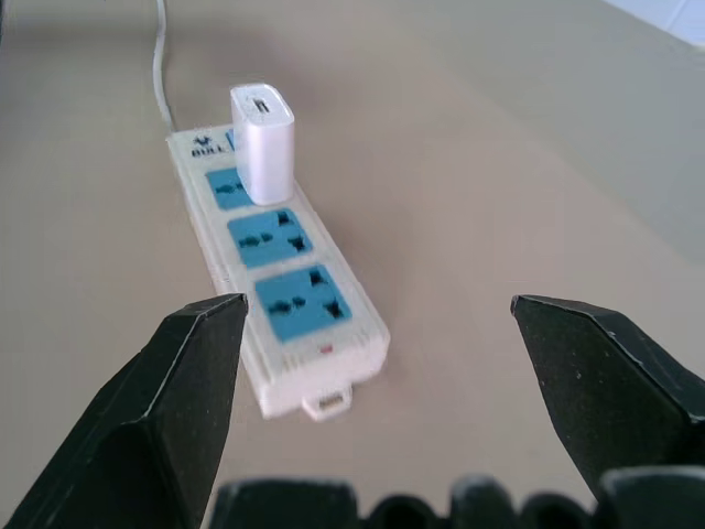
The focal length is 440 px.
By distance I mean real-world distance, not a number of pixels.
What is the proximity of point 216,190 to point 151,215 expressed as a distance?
56 millimetres

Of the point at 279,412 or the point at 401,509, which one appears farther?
the point at 279,412

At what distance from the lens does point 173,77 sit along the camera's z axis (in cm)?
35.1

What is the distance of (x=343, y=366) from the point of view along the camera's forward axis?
0.182m

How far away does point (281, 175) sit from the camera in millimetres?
212

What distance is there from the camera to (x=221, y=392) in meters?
0.085

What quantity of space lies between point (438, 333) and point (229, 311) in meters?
0.156

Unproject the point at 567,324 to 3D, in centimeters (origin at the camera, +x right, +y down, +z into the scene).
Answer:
(4.1, 1.1, 8.1)

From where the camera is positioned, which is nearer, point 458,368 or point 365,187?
point 458,368

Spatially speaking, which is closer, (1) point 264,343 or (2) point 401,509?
(2) point 401,509

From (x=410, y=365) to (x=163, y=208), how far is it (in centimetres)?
16.8

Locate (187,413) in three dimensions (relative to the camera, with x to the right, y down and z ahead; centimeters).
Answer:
(-2.5, 2.3, 6.7)

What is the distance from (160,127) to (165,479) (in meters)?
0.297

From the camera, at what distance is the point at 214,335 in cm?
8.1

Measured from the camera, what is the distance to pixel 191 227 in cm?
25.1

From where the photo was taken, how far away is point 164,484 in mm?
63

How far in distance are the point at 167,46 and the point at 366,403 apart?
0.359 m

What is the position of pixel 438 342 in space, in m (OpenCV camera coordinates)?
(0.047, 0.040, 0.224)

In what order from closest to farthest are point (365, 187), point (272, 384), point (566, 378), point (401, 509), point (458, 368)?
point (401, 509) < point (566, 378) < point (272, 384) < point (458, 368) < point (365, 187)

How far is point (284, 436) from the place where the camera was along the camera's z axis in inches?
7.16

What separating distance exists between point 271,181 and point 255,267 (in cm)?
4.5

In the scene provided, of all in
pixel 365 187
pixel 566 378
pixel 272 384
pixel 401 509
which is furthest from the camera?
pixel 365 187

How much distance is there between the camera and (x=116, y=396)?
0.061 metres
